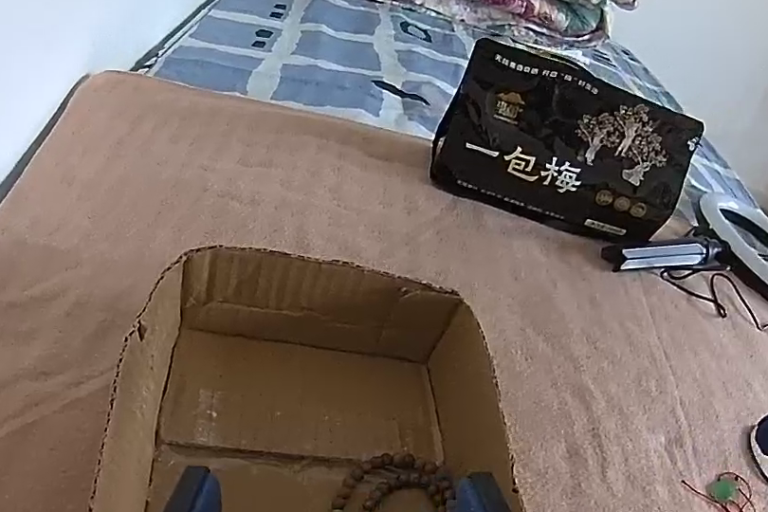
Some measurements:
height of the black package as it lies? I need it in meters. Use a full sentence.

In this pose, the height of the black package is 0.134 m.

